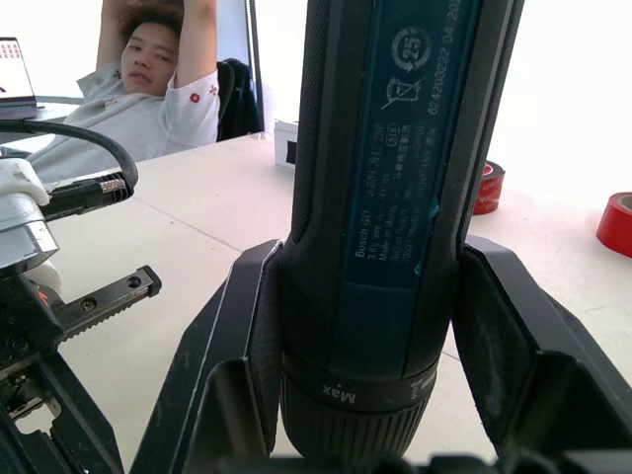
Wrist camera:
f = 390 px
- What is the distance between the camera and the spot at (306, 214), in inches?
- 2.8 in
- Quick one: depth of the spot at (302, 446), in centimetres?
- 9.5 cm
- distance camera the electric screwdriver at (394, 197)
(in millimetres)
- 65 mm
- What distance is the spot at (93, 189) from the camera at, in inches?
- 5.7 in
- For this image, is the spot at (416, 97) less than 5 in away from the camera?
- Yes
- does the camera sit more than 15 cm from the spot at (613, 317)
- Yes
